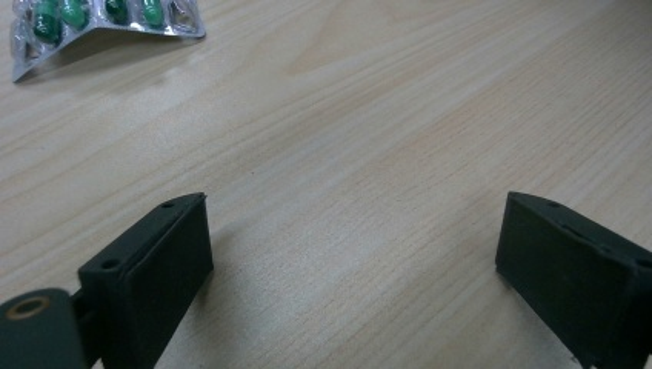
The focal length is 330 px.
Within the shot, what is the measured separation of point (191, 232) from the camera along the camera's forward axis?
8.0 cm

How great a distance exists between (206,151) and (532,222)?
10.5cm

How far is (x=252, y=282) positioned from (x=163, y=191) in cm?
4.6

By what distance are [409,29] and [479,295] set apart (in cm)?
12.0

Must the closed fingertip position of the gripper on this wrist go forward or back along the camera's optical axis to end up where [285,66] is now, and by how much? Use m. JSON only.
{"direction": "forward", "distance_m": 0.030}

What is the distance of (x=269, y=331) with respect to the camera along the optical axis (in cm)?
9.5

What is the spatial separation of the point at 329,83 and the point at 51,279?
118 mm

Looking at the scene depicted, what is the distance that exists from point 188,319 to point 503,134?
12.7 cm

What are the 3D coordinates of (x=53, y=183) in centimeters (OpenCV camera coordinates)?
(-9.6, 0.0, 11.6)

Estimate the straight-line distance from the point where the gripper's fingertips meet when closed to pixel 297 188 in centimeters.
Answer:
2.1

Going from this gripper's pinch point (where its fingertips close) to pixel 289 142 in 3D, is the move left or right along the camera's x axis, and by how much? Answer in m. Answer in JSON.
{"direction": "left", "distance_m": 0.023}

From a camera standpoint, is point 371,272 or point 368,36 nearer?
point 371,272

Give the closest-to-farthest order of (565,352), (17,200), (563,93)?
(565,352), (17,200), (563,93)

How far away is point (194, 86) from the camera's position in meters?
0.138

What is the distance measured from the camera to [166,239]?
0.069 m

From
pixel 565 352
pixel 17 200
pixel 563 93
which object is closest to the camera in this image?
pixel 565 352

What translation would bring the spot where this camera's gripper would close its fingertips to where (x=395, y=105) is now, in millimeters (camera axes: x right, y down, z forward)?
(19, -39, 21)

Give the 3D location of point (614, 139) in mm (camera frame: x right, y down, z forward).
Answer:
(111, -18, 127)

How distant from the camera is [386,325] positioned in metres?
0.096

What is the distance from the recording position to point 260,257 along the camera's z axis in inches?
4.13

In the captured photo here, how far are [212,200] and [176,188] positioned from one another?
0.014m

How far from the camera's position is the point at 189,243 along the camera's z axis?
79mm

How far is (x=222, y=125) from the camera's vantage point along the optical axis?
0.129 meters

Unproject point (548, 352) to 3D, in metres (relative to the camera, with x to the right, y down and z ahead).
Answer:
(0.062, 0.047, 0.093)

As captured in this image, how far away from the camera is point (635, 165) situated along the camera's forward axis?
0.122 metres

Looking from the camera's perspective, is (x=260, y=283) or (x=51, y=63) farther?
(x=51, y=63)

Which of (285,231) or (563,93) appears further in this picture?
(563,93)
